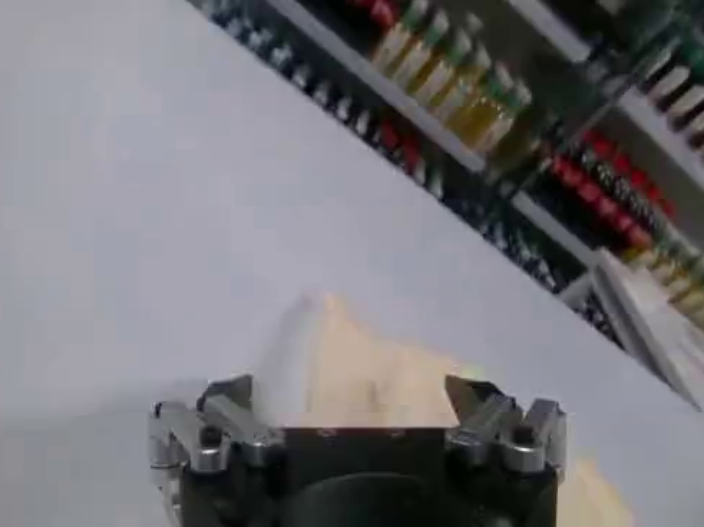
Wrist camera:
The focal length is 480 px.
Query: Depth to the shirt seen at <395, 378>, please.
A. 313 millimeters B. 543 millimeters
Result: A.
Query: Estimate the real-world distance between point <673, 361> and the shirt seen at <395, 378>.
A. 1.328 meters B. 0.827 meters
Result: B.
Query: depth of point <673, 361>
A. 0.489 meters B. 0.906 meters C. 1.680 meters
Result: B.
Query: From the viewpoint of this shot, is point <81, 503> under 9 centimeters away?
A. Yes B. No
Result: B.
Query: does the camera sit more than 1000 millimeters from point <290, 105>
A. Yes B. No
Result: B.
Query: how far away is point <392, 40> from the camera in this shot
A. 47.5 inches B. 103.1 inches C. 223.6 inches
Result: A.
